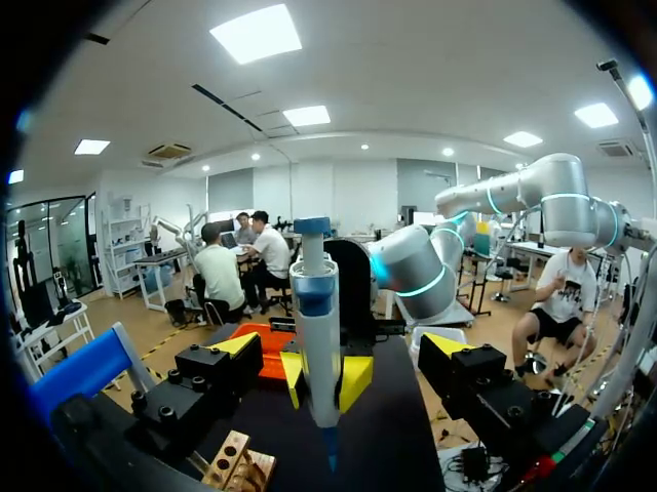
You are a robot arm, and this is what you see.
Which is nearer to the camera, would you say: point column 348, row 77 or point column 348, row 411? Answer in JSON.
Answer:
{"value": "point column 348, row 411"}
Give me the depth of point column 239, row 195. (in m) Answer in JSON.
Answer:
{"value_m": 5.36}
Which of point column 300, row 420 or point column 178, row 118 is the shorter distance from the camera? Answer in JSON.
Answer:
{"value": "point column 300, row 420"}
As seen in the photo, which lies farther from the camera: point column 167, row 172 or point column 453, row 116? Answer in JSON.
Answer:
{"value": "point column 167, row 172"}
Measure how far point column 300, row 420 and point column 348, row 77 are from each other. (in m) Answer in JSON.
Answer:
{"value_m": 2.63}
